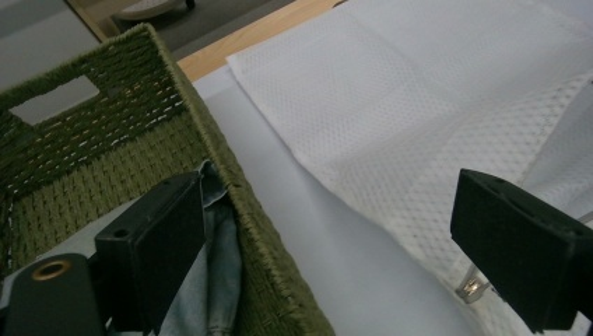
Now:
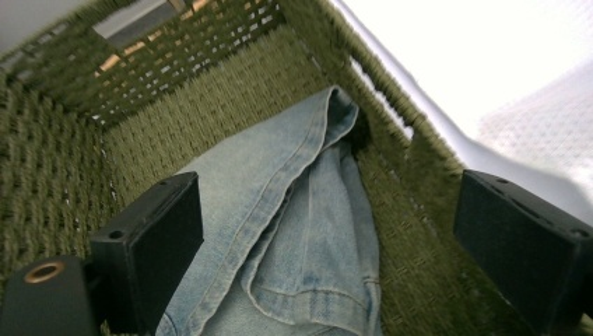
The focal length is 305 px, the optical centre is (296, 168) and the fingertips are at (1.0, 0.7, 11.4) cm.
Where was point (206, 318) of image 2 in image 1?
out of view
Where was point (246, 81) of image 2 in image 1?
[156, 154]
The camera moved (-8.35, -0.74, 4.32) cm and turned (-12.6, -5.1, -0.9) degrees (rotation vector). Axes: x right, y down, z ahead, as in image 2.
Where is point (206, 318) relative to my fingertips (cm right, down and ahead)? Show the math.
Same point in image 1: out of view, so can't triangulate
Depth ≈ 19.2 cm
Right of the camera = (x - centre x) · depth / focal length = (206 - 296) · 19.2 / 305 = -5.7 cm
Down from the camera = (y - centre y) · depth / focal length = (318 - 168) · 19.2 / 305 = 9.4 cm
From the fingertips = (right, down, depth) - fingertips = (-5.7, 9.4, 19.2) - (1.0, 0.7, 11.4) = (-6.7, 8.7, 7.8) cm
Between the fingers? no
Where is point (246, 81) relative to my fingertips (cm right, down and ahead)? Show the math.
Same point in image 1: (156, 154)
Lens distortion: small
Corrected for the turn = (156, 154) rotated by (12.6, 5.1, 0.9) degrees = (184, 85)
Shift in x = 184 - 246 = -62 px
Pixels from centre = 184 - 296 = -112 px
Depth = (focal length · move right - pixels from centre · move ahead) / shift = (305 · (-8.35) - (-112) · 4.32) / (-62) = (-2546.75 - (-483.84)) / (-62) = -2062.91 / (-62) = 33.3 cm
Right of the camera = (x - centre x) · depth / focal length = (246 - 296) · 33.3 / 305 = -5.5 cm
Down from the camera = (y - centre y) · depth / focal length = (81 - 168) · 33.3 / 305 = -9.5 cm
From the fingertips = (right, down, depth) - fingertips = (-5.5, -9.5, 33.3) - (1.0, 0.7, 11.4) = (-6.5, -10.2, 21.9) cm
Between the fingers? no
